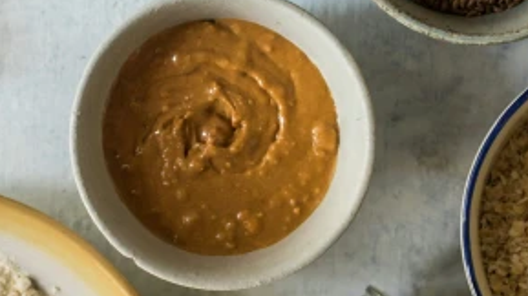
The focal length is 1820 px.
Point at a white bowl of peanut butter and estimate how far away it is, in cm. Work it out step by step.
Pixel: (221, 139)
Endpoints: (75, 158), (371, 117)
Apparent size = √((371 − 75)² + (158 − 117)²) = 299 px
True size ≈ 12.0 cm
Depth = focal length × true size / apparent size = 1820 × 12.0 / 299 = 73.0 cm
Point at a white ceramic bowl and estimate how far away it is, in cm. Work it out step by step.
Pixel: (293, 242)
Endpoints: (106, 234), (344, 48)
Apparent size = √((344 − 106)² + (234 − 48)²) = 302 px
True size ≈ 12.0 cm
Depth = focal length × true size / apparent size = 1820 × 12.0 / 302 = 72.3 cm
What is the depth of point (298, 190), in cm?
72.9
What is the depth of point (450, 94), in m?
0.766
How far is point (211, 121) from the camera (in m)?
0.731
